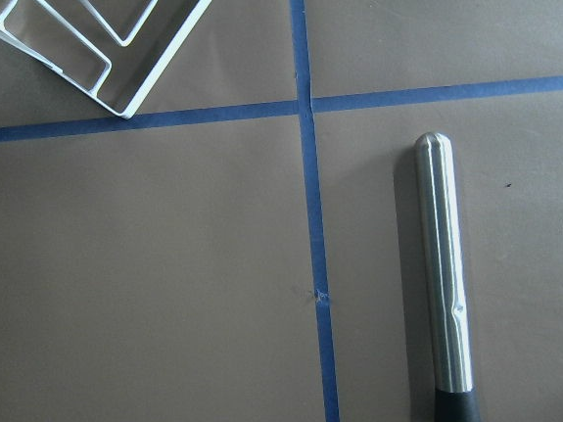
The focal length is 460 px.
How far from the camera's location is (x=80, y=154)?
0.316 meters

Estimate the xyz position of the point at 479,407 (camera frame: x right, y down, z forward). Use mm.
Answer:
(142, 141, 324)

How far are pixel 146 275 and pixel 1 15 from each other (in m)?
0.203

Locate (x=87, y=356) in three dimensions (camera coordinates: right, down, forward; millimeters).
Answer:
(-138, 104, 320)

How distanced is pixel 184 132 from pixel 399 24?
0.165 metres

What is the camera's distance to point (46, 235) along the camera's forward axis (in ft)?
1.042

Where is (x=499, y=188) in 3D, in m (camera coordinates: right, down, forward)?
(0.152, -0.016, 0.320)

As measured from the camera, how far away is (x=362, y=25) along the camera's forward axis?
315 mm

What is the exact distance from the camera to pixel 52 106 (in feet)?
1.032

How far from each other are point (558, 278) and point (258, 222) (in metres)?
0.216

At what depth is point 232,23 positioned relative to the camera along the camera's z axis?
314 millimetres

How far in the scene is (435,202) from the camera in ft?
0.997

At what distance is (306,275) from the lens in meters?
0.320

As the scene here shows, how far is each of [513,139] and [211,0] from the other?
0.229 metres

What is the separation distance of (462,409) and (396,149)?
18.1 centimetres

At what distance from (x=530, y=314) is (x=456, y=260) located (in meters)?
0.075

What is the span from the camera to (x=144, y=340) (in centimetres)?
32.1

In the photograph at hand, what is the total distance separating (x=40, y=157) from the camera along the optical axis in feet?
1.036
